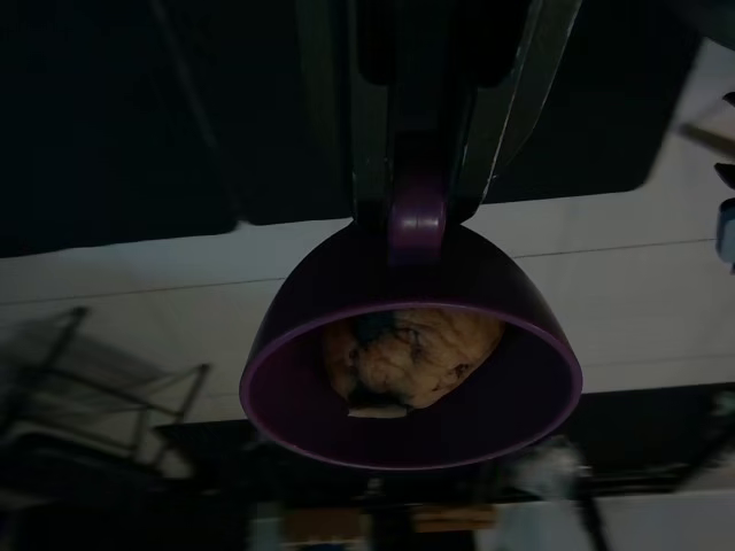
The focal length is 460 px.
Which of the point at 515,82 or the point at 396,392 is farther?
the point at 396,392

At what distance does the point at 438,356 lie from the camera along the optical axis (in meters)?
0.15

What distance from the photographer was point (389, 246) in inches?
3.42

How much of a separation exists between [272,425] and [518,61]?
0.403 feet

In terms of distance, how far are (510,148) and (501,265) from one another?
3.7 centimetres

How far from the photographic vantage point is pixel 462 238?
0.10 m

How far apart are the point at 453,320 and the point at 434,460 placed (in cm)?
5.4

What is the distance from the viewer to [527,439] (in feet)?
0.48

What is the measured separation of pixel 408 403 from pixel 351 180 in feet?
0.33

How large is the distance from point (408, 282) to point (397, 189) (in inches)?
0.72

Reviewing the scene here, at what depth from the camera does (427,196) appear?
8.0 centimetres

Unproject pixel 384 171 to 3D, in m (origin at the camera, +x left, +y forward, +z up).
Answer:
(-0.002, 0.074, 0.018)

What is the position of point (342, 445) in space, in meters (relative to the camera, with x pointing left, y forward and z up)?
(0.009, 0.161, -0.057)

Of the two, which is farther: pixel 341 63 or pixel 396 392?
pixel 396 392

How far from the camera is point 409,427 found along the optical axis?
169mm

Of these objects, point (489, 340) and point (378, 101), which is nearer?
point (378, 101)

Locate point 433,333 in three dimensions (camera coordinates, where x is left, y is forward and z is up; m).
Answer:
(-0.021, 0.147, -0.015)

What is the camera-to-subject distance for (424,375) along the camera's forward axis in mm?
152

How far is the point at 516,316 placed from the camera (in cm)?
9.2

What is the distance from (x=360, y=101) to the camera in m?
0.07
